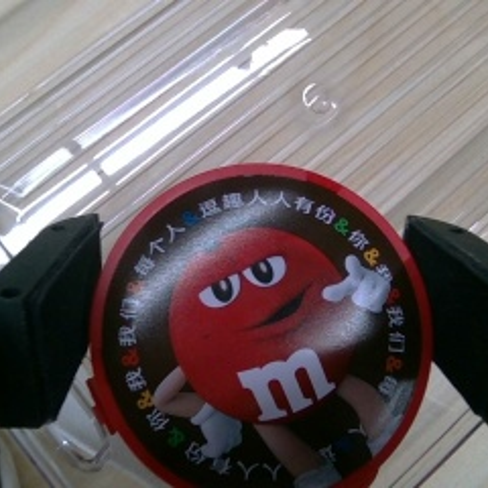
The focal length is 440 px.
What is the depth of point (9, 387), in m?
0.070
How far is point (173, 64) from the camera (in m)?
0.176
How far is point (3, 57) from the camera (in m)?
0.175
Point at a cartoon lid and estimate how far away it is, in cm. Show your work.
Pixel: (263, 342)
Opposite edges: (92, 325), (428, 325)
Apparent size = 428 - 92 = 336 px
Real size ~ 5.6 cm
Depth = focal length * real size / apparent size = 440 * 5.6 / 336 = 7.3 cm
